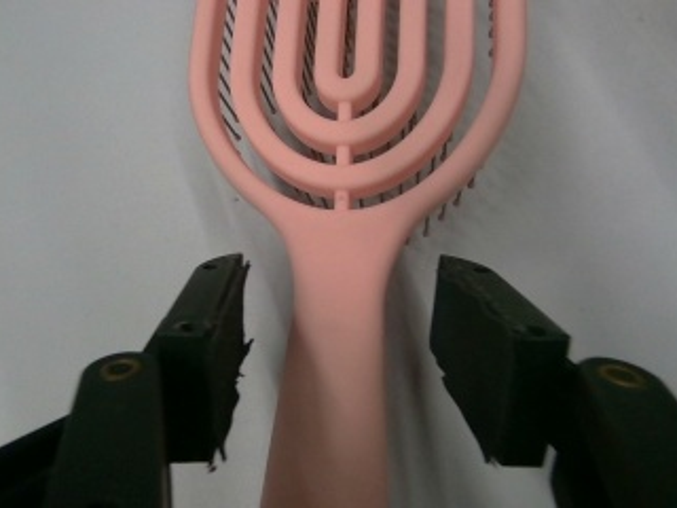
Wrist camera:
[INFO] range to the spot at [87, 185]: 5.3 inches
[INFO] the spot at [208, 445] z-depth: 2.7 inches
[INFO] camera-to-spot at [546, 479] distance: 4.2 inches
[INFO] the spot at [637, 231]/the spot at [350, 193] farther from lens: the spot at [637, 231]
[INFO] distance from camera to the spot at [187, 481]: 4.5 inches
